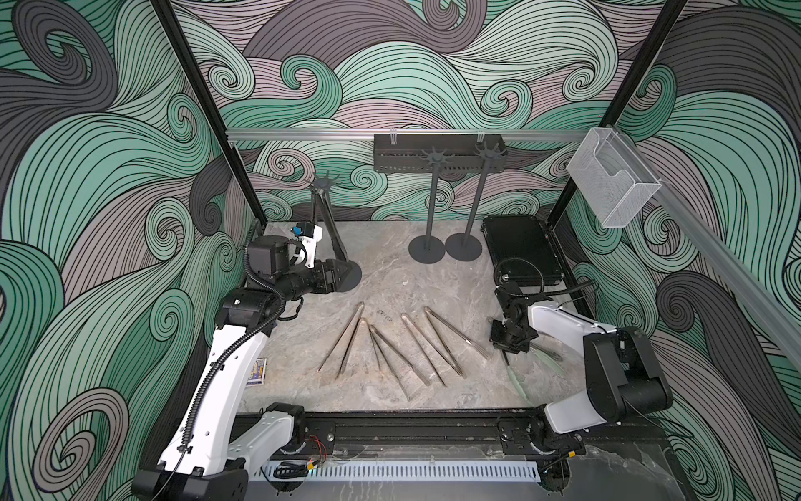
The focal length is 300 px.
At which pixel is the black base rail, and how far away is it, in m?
(522, 431), 0.750 m
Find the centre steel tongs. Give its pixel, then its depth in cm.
(386, 351), 89.7 cm
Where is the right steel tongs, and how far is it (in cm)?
(406, 327), 94.1 cm
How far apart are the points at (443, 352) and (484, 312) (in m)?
0.200
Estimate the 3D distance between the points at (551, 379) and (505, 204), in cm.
66.3
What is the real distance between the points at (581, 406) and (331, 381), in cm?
59.9
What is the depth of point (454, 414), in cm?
81.6
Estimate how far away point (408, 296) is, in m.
1.020
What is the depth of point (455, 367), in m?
0.863
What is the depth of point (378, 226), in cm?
123.1
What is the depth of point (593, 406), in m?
0.483
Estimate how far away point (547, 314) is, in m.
0.605
